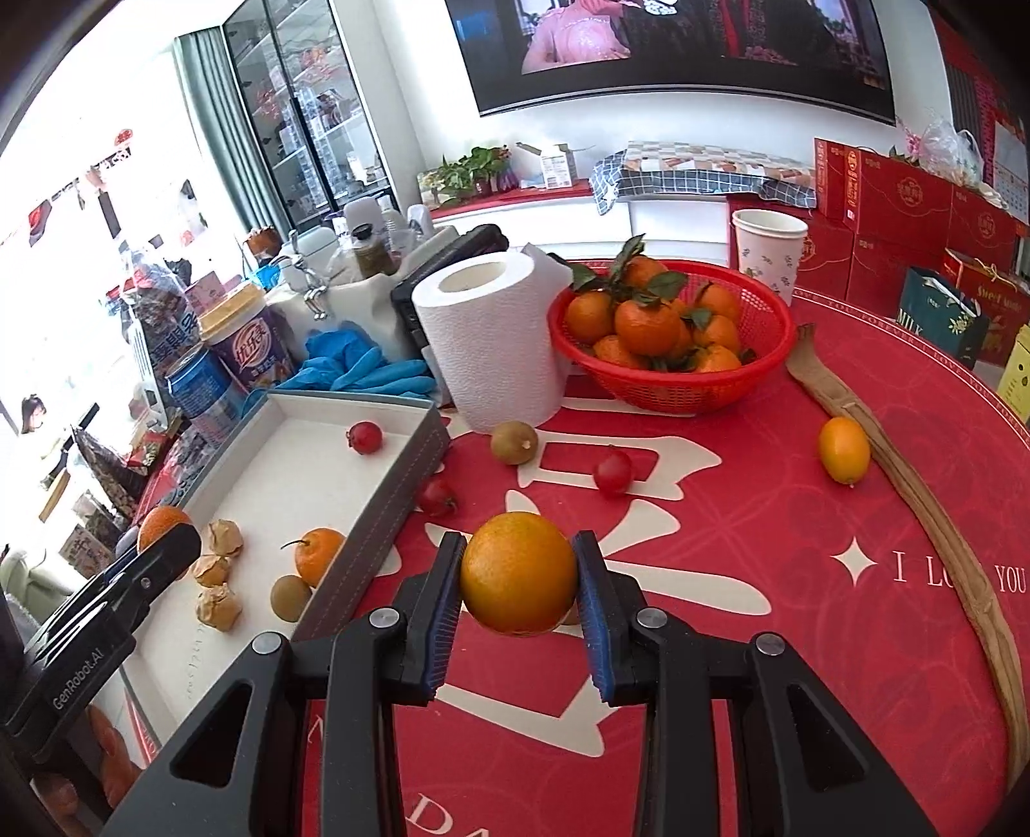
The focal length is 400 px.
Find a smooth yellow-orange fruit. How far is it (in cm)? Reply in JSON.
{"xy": [518, 586], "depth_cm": 9.2}
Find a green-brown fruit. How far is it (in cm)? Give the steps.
Pixel: (513, 442)
Edge pixels: (490, 443), (538, 443)
Apparent size = 538 - 490 = 48 px
True size ≈ 2.8 cm
Distance from the camera = focal length * true size / apparent size = 400 * 2.8 / 48 = 23.3 cm
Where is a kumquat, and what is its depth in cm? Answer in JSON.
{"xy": [844, 449], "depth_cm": 15.9}
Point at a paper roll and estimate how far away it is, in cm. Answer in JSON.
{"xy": [488, 340], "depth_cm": 21.5}
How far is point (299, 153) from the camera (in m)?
1.598
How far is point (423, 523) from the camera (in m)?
0.227
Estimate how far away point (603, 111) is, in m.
1.229
